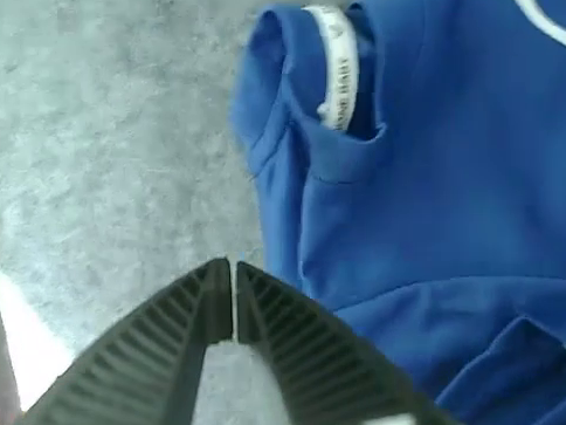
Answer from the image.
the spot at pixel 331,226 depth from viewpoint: 21 cm
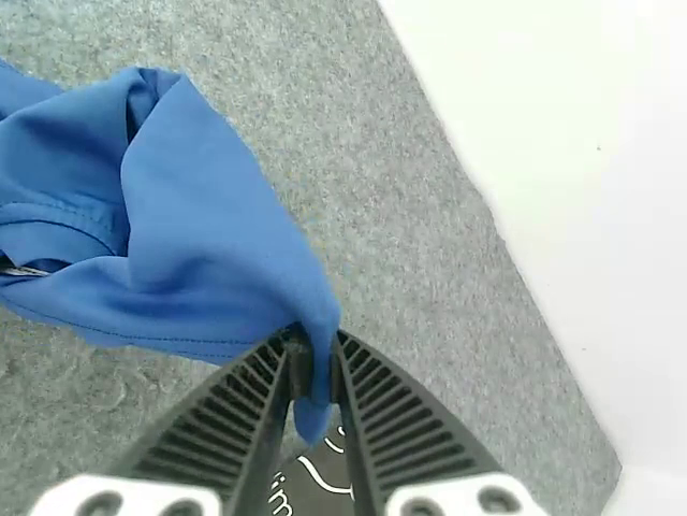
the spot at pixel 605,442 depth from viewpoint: 61 cm
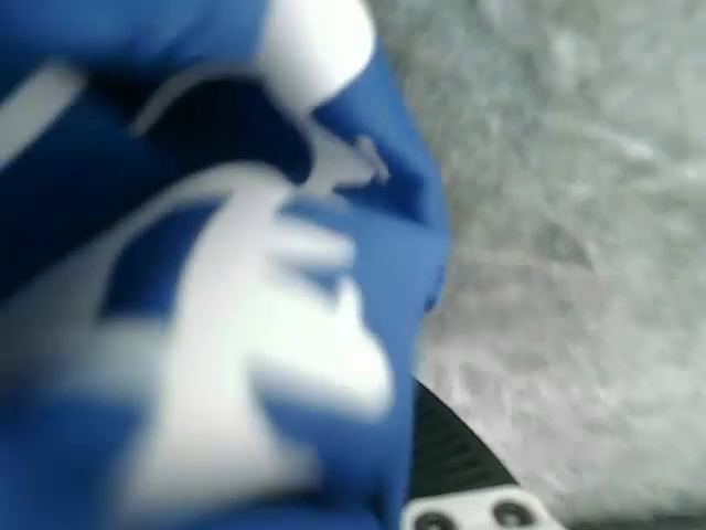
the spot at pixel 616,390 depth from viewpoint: 14 cm
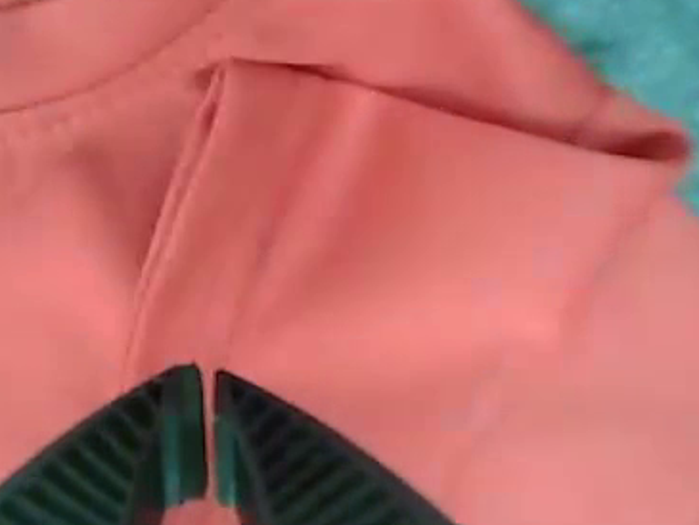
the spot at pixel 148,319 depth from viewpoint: 13 cm
